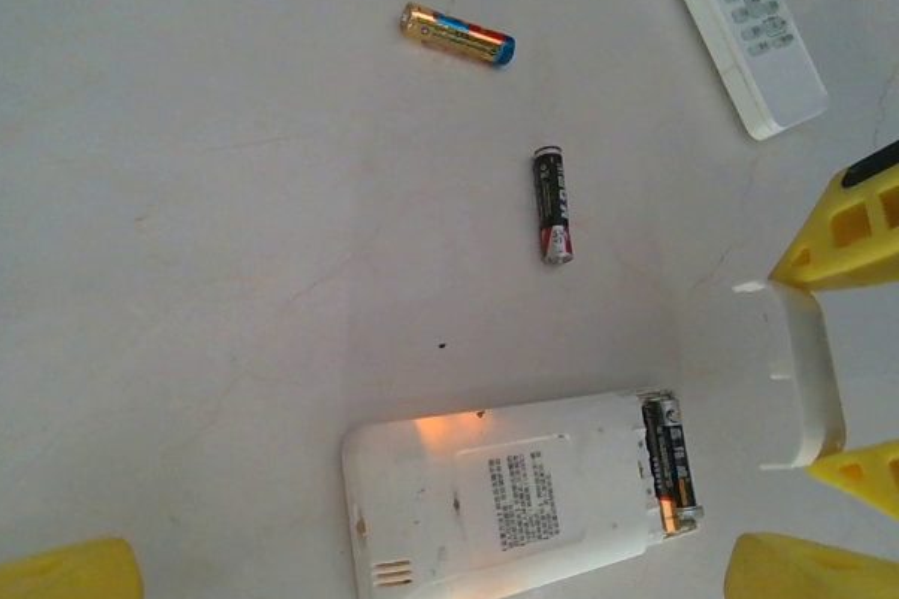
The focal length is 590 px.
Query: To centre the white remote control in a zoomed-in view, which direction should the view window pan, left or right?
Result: Right.
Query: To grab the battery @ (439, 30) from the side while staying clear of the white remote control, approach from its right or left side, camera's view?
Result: Left.
